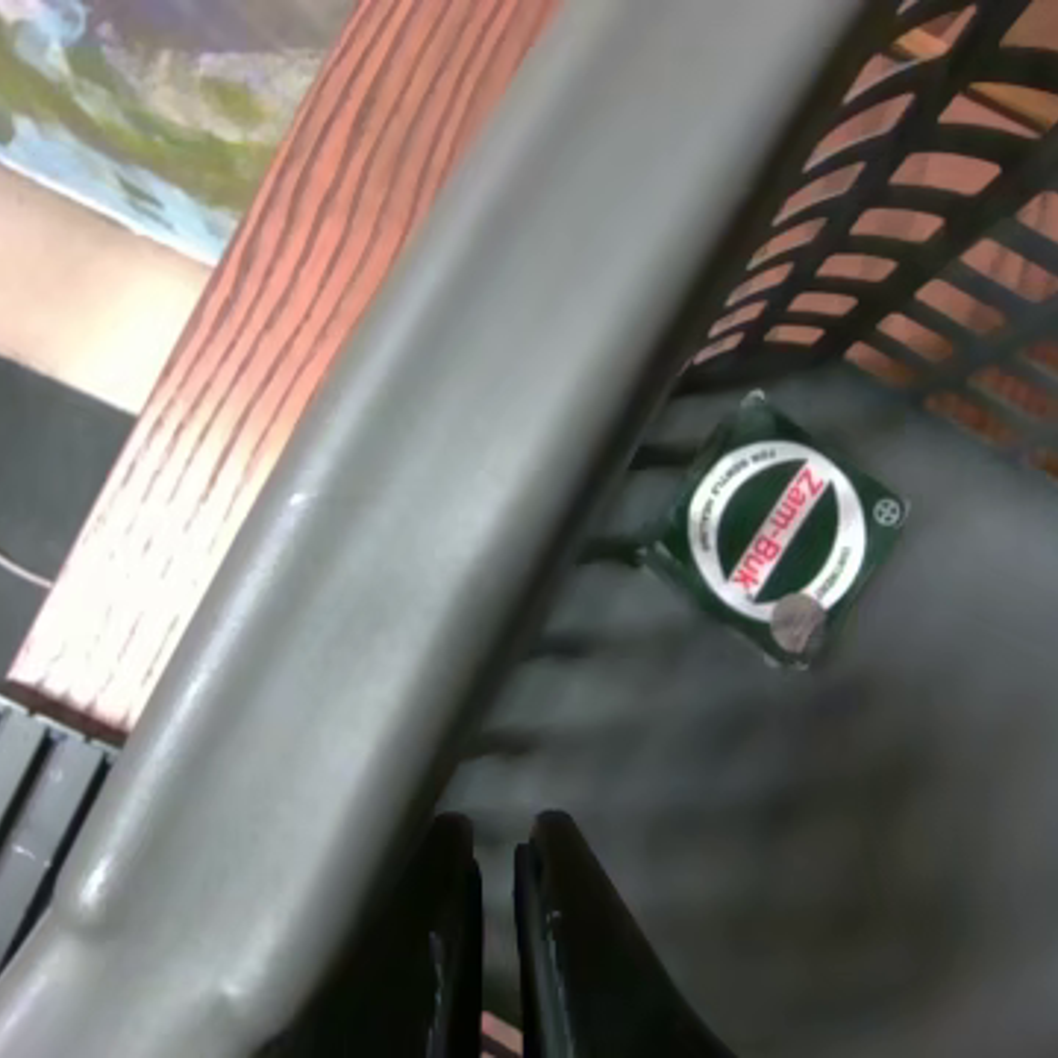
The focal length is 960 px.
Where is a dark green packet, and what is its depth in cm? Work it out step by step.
Location: (780, 527)
Opposite edges: (692, 471), (858, 592)
Span in pixels = √((858 − 692)² + (592 − 471)²) = 205 px
Physical span ≈ 6.8 cm
Depth = focal length × physical span ÷ span in pixels = 960 × 6.8 ÷ 205 = 31.8 cm
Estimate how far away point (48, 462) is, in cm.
113.2
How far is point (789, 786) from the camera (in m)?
0.31
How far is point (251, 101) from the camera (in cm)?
67.6
